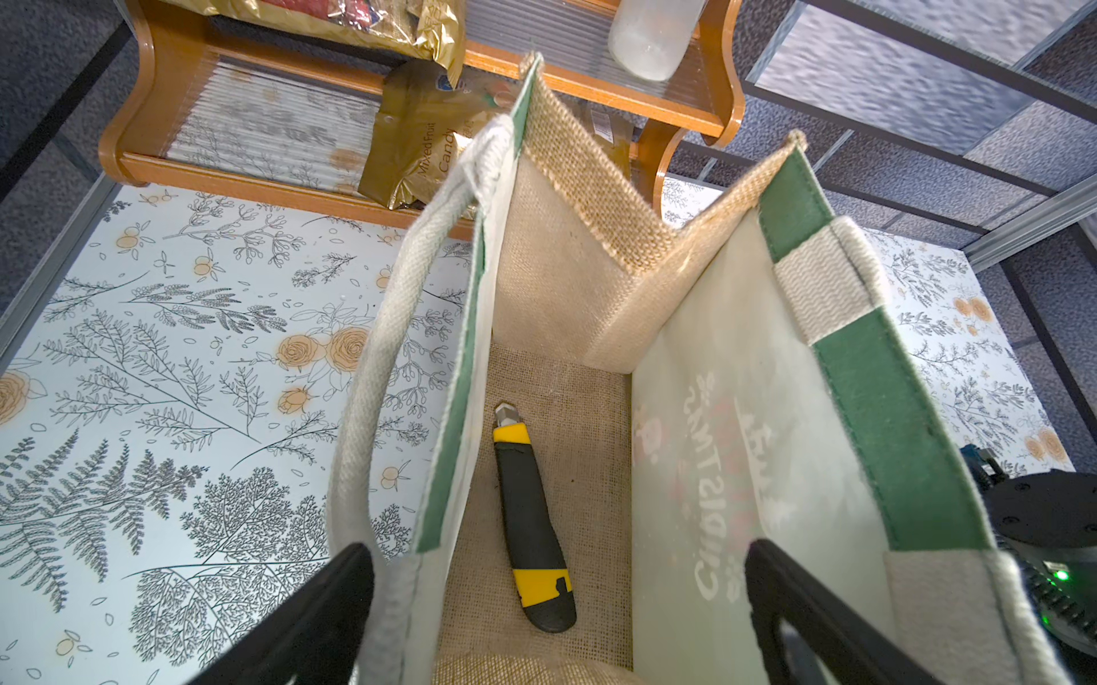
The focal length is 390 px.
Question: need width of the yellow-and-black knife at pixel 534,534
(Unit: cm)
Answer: Close to 3.4 centimetres.

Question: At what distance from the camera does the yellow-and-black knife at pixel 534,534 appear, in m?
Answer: 0.280 metres from the camera.

